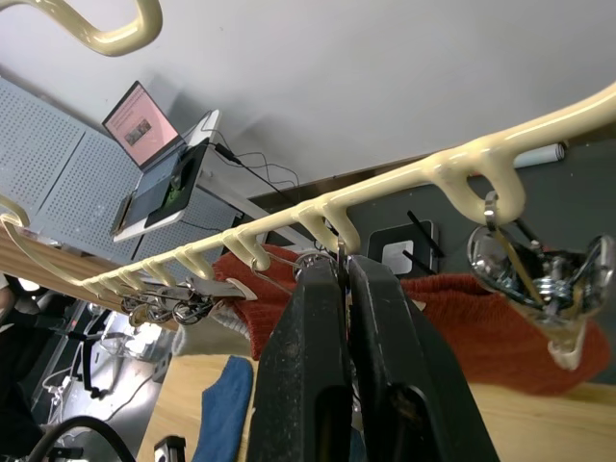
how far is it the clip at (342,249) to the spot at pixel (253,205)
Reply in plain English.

Going straight from the clip at (342,249) to the spot at pixel (253,205) covers 1199 millimetres.

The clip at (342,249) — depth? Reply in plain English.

The clip at (342,249) is at a depth of 104 millimetres.

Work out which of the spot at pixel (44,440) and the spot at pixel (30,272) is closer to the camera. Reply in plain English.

In the depth comparison of the spot at pixel (44,440) and the spot at pixel (30,272), the closer one is the spot at pixel (44,440).

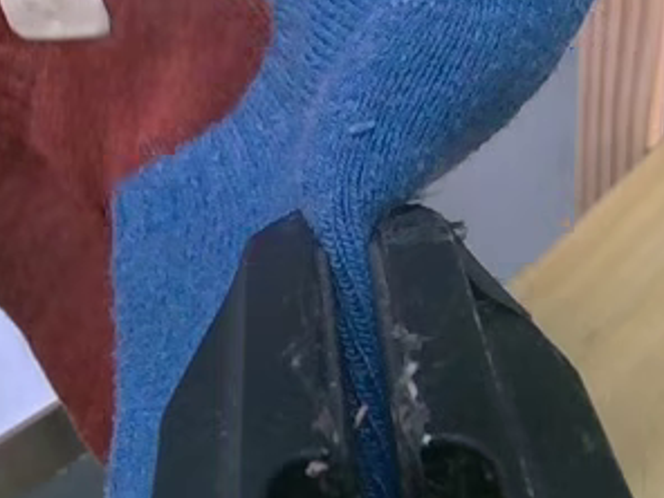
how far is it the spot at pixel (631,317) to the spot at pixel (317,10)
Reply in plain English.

Going straight from the spot at pixel (631,317) to the spot at pixel (317,10) covers 332 millimetres.

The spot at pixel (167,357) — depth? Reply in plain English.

The spot at pixel (167,357) is at a depth of 116 millimetres.

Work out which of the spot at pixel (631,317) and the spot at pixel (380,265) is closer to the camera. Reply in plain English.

In the depth comparison of the spot at pixel (631,317) and the spot at pixel (380,265), the closer one is the spot at pixel (380,265).

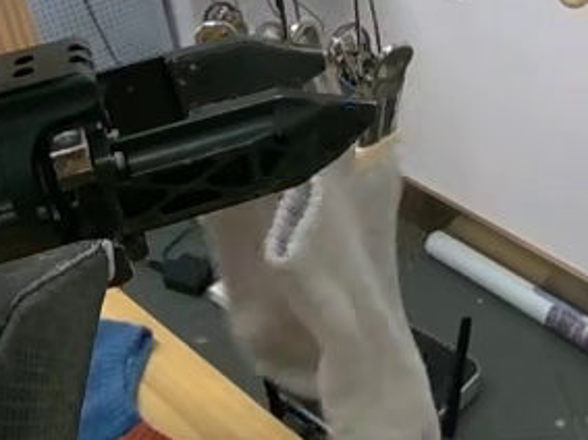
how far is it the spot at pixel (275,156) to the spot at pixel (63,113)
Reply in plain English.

Going straight from the spot at pixel (275,156) to the spot at pixel (63,113) covers 54 millimetres.

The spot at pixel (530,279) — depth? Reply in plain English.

The spot at pixel (530,279) is at a depth of 1385 millimetres.

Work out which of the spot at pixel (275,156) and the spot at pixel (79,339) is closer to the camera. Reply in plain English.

In the depth comparison of the spot at pixel (275,156) and the spot at pixel (79,339), the closer one is the spot at pixel (79,339).

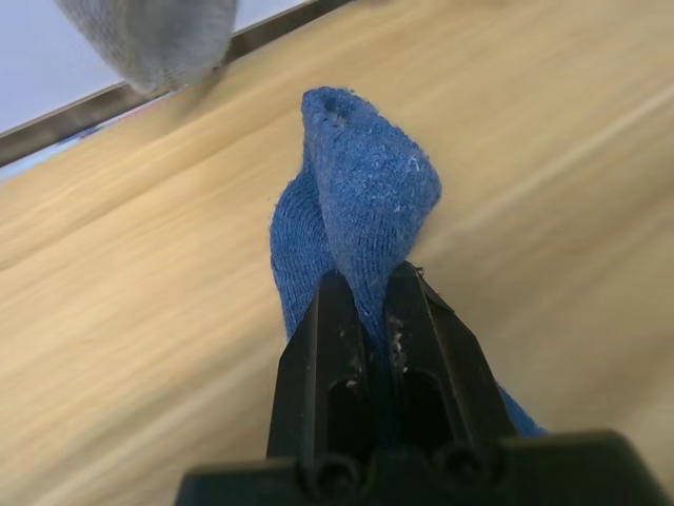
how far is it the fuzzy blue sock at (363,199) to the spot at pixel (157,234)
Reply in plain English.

Going straight from the fuzzy blue sock at (363,199) to the spot at pixel (157,234) covers 96 millimetres.

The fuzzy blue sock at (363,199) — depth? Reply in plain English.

The fuzzy blue sock at (363,199) is at a depth of 83 millimetres.

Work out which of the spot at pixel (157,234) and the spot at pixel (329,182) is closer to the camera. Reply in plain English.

In the depth comparison of the spot at pixel (157,234) and the spot at pixel (329,182), the closer one is the spot at pixel (329,182).

